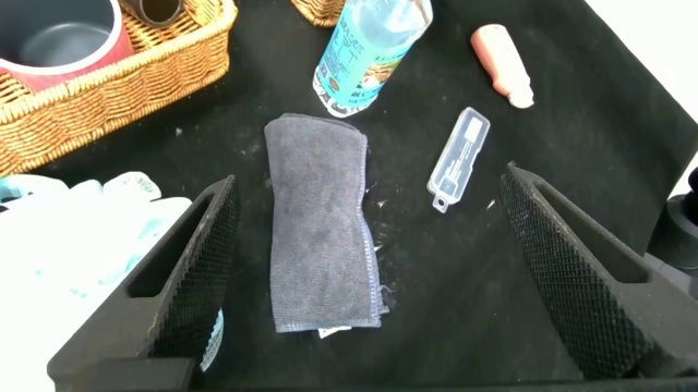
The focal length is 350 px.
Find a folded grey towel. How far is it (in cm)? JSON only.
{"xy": [322, 223], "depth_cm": 28.7}
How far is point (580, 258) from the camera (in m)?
0.08
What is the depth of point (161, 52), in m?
0.25
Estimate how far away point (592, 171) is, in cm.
46.5
